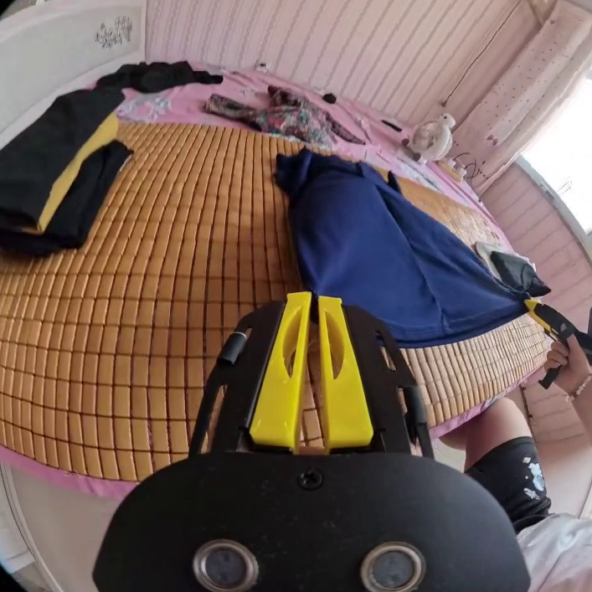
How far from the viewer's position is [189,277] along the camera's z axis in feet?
1.01

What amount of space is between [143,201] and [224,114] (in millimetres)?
441

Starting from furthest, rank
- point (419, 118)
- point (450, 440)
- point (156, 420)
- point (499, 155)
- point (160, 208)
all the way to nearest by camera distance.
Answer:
point (419, 118)
point (499, 155)
point (450, 440)
point (160, 208)
point (156, 420)

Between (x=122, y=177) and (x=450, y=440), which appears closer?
(x=122, y=177)

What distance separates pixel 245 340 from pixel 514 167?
2.06 meters

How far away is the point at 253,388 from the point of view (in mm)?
73

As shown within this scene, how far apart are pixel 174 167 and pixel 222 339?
14.64 inches

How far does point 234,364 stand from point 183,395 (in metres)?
0.20

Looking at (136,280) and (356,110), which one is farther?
(356,110)

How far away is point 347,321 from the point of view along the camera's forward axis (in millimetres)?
101

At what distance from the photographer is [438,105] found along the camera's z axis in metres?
1.23

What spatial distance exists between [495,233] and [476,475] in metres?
1.06

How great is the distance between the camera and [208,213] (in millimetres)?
372

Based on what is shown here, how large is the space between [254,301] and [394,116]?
1894 mm

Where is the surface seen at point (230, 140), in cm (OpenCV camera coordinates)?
(-17.5, -39.2, 51.4)

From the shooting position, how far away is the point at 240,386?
2.92 inches

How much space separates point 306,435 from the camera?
0.823 feet

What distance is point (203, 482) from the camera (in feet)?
0.15

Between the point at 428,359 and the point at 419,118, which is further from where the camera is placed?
the point at 419,118

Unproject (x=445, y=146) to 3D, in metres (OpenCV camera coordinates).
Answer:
(0.667, -0.690, 0.804)

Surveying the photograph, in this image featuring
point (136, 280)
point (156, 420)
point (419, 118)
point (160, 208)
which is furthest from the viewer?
point (419, 118)

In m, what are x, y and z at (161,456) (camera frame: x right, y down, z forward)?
(-0.147, 0.168, 0.195)

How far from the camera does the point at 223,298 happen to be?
30.7 cm
